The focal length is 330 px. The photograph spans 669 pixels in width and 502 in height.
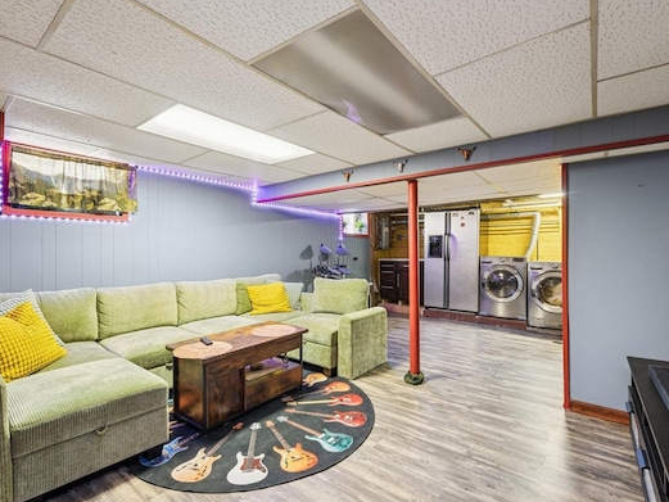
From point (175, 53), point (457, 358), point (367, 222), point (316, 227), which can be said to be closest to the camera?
point (175, 53)

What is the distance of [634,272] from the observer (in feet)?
8.62

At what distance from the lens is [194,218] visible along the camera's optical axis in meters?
4.19

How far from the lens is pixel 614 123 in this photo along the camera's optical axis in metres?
2.39

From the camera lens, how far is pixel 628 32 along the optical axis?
144 centimetres

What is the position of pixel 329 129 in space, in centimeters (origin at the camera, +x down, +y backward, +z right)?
(-92, -252, -5)

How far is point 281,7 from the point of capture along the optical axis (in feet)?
4.11

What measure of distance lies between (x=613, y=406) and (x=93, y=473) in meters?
3.66

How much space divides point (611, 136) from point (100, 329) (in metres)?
4.43

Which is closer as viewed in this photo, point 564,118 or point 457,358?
point 564,118

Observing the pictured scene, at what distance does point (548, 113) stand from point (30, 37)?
2912mm

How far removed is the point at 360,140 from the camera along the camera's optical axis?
280cm

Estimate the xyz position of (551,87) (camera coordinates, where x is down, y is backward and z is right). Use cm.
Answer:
(-92, -194, 122)

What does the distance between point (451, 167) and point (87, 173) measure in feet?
11.8

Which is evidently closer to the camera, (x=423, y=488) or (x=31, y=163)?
(x=423, y=488)

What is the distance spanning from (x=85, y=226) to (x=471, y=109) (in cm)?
367

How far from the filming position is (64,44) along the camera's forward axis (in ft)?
4.71

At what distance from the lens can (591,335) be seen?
2.78m

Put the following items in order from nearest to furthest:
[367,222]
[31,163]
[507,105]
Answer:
[507,105], [31,163], [367,222]

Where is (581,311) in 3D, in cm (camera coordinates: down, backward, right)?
(50, -282, 202)

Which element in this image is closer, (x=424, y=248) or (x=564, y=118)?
(x=564, y=118)

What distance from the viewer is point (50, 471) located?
1614mm

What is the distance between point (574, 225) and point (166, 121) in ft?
11.0
